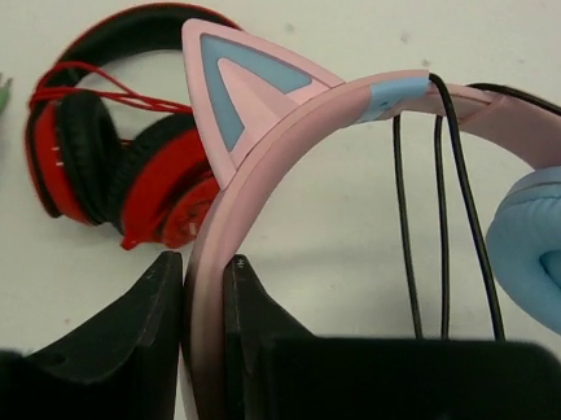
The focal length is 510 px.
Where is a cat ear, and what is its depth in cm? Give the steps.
Position in the image: (249, 82)
Edges: (184, 24), (273, 124)
Apparent size = √((273 − 184)² + (124 − 24)²) = 134 px
Real size ≈ 4.0 cm
Distance from the camera = focal length × real size / apparent size = 510 × 4.0 / 134 = 15.2 cm
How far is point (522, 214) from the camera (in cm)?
17.7
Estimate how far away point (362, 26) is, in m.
0.39
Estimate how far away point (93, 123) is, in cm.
29.9
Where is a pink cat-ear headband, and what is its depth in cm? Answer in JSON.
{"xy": [560, 237], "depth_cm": 17.0}
